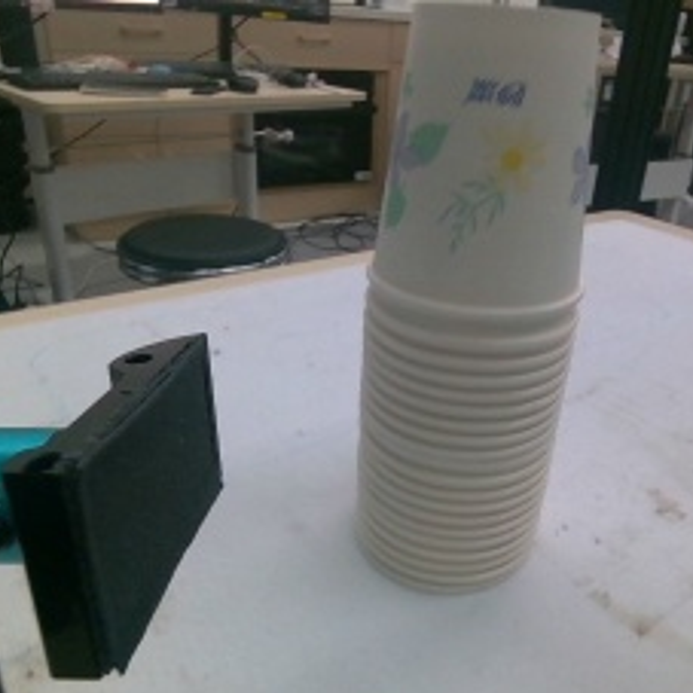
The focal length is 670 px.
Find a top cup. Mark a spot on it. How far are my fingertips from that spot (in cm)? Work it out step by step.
Where the fingertips would meet: pixel (469, 409), depth: about 11.4 cm
Top cup: pixel (489, 169), depth: about 17.9 cm
Ahead = object depth - fingertip depth = 17.9 - 11.4 = 6.5 cm
Right of the fingertips: about 1.1 cm
Down from the fingertips: about -6.0 cm
Total distance = sqrt(ahead^2 + right^2 + down^2) = sqrt(6.5^2 + 1.1^2 + (-6.0)^2) = 8.9 cm
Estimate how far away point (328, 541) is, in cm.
26.1
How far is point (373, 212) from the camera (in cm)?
304.8
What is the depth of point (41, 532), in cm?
6.7
